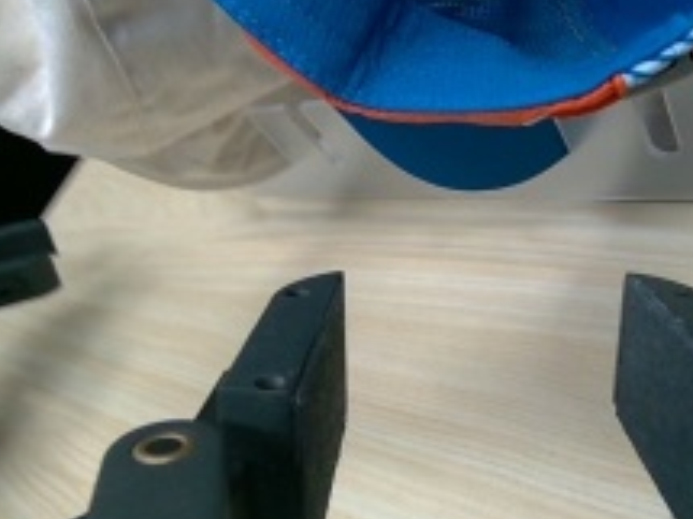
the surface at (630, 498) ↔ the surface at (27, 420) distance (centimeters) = 37.4
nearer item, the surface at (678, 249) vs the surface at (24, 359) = surface at (678, 249)
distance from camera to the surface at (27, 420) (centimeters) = 44.7
